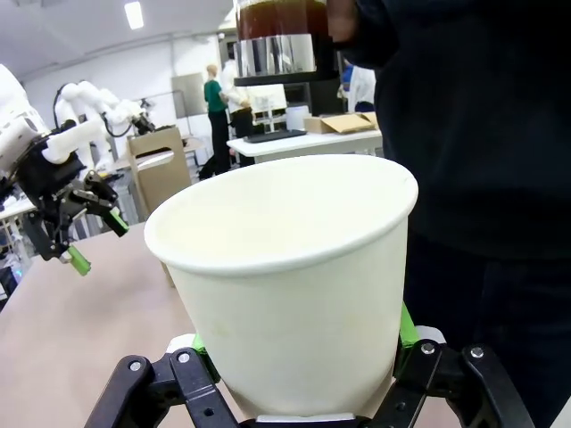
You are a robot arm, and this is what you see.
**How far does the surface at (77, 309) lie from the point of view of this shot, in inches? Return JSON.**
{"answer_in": 16.9}

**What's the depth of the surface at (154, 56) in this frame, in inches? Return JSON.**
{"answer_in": 206.8}

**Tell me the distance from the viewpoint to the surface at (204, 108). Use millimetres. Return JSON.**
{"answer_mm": 5817}

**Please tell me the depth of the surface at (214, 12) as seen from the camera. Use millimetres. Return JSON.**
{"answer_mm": 4292}

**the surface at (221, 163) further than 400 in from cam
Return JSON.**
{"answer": false}

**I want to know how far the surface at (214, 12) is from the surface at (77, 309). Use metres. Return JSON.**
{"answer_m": 5.226}

